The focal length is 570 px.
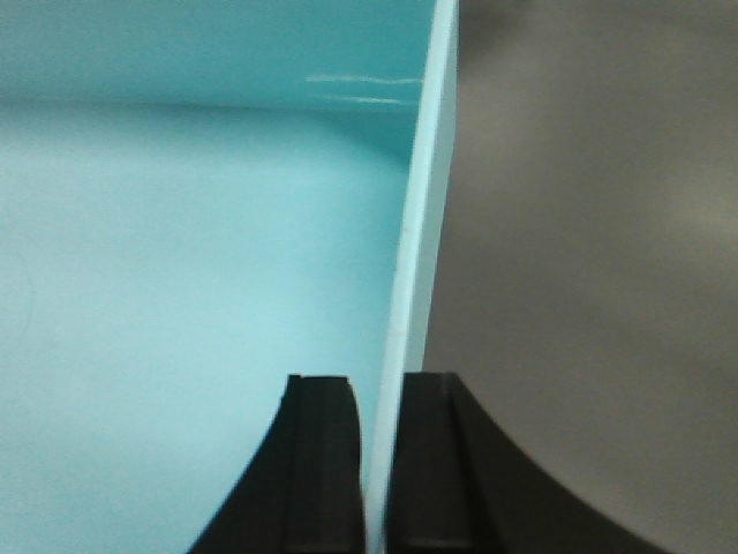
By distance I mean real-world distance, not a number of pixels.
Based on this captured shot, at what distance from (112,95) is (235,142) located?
5.6 centimetres

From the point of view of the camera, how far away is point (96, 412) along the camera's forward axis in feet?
0.697

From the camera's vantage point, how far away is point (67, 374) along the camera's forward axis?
21.7cm

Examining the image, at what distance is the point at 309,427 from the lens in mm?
94

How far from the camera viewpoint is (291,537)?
7.3 centimetres

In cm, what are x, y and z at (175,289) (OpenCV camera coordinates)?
(-7.3, 1.2, 21.7)

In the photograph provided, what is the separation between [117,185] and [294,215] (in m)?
0.074

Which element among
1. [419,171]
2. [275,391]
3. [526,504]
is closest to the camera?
[526,504]

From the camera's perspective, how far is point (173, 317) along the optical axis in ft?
0.706

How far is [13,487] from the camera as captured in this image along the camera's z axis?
8.22 inches

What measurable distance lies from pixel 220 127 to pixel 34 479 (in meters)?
0.149

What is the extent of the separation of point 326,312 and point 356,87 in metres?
0.085

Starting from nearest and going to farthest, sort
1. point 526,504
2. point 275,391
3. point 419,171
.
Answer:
point 526,504 → point 419,171 → point 275,391

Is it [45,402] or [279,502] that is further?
[45,402]

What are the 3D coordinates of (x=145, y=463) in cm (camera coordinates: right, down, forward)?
(-8.0, 7.4, 20.7)

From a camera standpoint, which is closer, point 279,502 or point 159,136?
point 279,502

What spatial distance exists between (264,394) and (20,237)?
0.118m

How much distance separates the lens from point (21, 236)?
229 millimetres

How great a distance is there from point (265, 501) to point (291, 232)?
0.145 m

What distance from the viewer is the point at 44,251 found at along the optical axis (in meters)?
0.226

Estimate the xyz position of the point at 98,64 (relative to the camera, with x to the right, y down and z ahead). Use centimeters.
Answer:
(-10.3, -7.4, 21.9)

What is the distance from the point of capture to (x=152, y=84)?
224 millimetres

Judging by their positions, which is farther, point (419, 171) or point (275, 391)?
point (275, 391)
